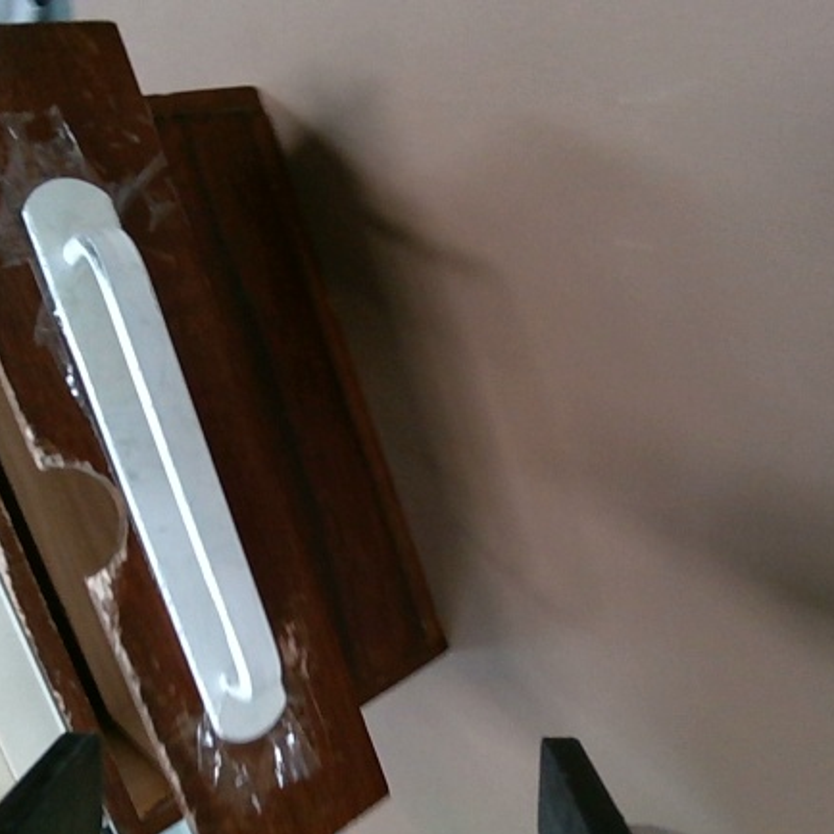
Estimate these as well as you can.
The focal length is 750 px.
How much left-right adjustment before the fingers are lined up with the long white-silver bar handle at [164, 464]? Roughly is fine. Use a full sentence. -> The left/right gap between the gripper fingers and the long white-silver bar handle at [164, 464] measures 2 in to the left.
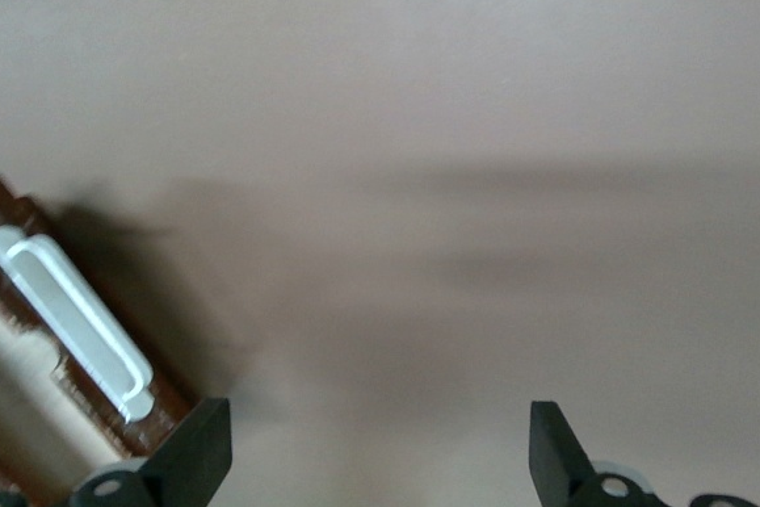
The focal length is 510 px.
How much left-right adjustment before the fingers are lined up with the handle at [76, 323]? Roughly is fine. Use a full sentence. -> The left/right gap between the gripper fingers and the handle at [76, 323] measures 11 in to the left.
